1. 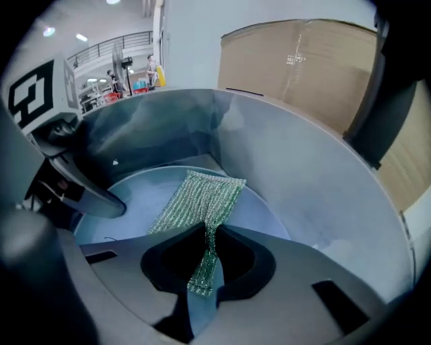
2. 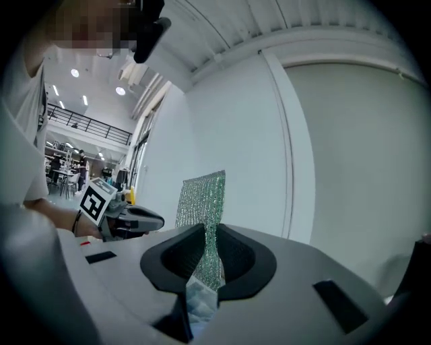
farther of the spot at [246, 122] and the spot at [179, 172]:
The spot at [179, 172].
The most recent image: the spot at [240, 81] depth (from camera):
712 millimeters.
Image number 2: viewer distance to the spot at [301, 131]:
389 millimeters.
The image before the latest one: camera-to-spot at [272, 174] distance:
99 millimeters.
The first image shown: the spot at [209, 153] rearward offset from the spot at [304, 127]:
174 millimeters.
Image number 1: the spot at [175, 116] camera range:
145 millimeters.
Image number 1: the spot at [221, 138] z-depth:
169 millimeters.
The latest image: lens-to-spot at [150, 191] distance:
1224 millimeters.
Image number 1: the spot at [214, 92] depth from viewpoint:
141 millimeters.
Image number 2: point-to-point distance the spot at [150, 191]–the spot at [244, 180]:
1245 millimeters.
